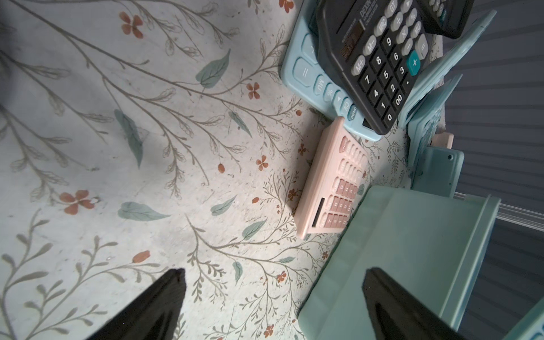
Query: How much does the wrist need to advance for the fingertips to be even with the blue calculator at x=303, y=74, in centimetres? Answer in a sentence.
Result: For the fingertips to be even with the blue calculator at x=303, y=74, the arm must advance 13.0 centimetres.
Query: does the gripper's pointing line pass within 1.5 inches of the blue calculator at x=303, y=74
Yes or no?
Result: no
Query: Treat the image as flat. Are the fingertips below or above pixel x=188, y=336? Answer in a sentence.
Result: In the image, the fingertips are above pixel x=188, y=336.
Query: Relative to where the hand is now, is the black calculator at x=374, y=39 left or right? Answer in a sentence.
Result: Horizontally, the black calculator at x=374, y=39 is offset from the gripper to the right.
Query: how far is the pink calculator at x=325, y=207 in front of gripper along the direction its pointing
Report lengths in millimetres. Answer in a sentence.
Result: To be level with the pink calculator at x=325, y=207, the gripper must still advance 112 millimetres.
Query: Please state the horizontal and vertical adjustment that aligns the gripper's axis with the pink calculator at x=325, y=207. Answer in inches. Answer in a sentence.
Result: The sideways and vertical offset from the gripper's axis to the pink calculator at x=325, y=207 is 2.4 inches to the right and 1.8 inches down.
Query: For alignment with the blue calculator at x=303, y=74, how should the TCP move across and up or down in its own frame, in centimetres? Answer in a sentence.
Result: The sideways and vertical offset from the gripper's axis to the blue calculator at x=303, y=74 is 2.9 centimetres to the right and 8.2 centimetres up.
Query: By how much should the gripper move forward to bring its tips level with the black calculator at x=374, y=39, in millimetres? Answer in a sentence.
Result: Ignoring sideways offset, the black calculator at x=374, y=39 is ahead of the fingertips along the approach axis by 139 millimetres.
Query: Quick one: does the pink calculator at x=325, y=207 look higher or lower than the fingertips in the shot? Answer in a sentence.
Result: In the shot, the pink calculator at x=325, y=207 appears higher than the fingertips.
